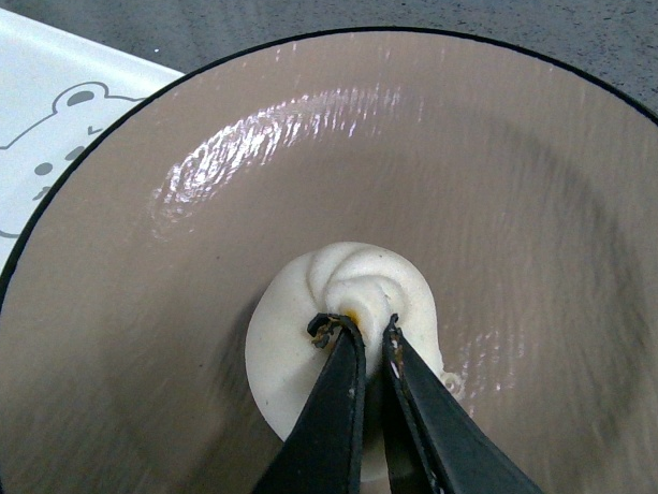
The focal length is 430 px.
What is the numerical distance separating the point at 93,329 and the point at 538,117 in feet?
0.558

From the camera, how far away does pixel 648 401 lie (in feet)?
0.335

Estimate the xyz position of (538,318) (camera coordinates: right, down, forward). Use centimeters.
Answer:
(6.5, 2.2, 13.2)

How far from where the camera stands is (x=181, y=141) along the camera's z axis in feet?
0.569

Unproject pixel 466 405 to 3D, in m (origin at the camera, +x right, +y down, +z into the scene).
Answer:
(0.039, 0.044, 0.120)

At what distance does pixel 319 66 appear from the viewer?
0.185 m

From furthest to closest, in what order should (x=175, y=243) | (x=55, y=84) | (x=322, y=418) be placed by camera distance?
(x=55, y=84) > (x=175, y=243) > (x=322, y=418)

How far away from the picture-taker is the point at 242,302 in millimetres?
152

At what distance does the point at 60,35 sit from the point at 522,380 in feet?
1.219

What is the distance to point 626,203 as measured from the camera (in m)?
0.134

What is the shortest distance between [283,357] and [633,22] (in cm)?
31.0

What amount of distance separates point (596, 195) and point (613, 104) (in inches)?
1.36

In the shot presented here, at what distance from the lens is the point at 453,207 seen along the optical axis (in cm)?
16.0

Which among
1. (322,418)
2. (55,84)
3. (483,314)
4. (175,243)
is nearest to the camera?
(322,418)

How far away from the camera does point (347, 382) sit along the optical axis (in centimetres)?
7.6

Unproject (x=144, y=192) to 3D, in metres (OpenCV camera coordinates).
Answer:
(-0.070, -0.021, 0.162)

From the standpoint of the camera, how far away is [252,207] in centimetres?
17.3

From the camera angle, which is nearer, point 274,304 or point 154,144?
point 274,304

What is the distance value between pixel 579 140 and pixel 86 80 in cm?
29.8

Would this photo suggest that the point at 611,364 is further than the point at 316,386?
Yes

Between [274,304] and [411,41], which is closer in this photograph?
[274,304]

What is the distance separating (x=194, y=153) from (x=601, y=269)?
0.498 ft

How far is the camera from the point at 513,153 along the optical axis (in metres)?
0.160
